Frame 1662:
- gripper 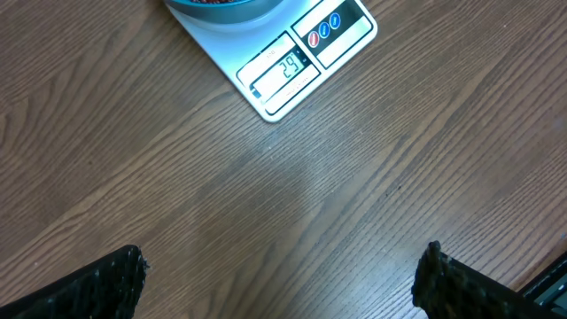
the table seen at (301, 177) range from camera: 30 centimeters
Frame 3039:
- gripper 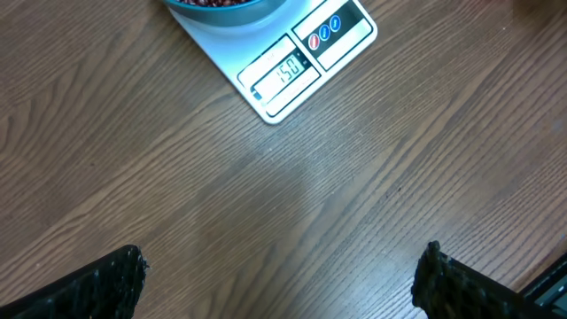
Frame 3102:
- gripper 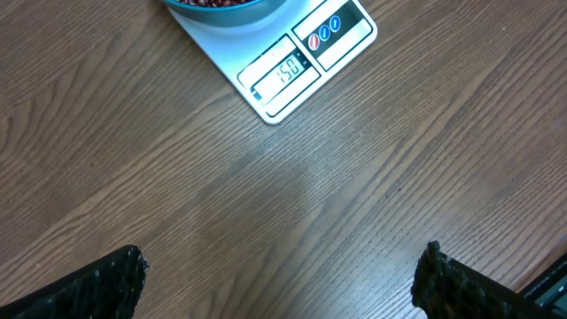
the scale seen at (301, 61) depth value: 29 centimeters
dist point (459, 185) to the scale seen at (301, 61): 21 centimeters
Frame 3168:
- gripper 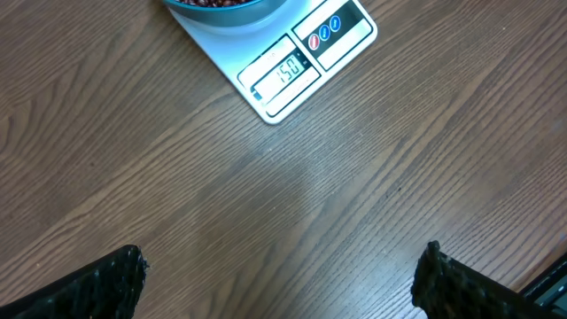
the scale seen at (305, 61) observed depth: 29 centimeters
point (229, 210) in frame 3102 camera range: 30 centimeters
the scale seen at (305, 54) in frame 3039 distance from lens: 29 centimeters
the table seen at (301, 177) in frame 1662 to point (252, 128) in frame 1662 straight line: 7 centimeters
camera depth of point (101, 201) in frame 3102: 30 centimeters
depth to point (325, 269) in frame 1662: 30 centimeters
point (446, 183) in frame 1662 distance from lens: 31 centimeters
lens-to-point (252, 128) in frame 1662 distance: 30 centimeters
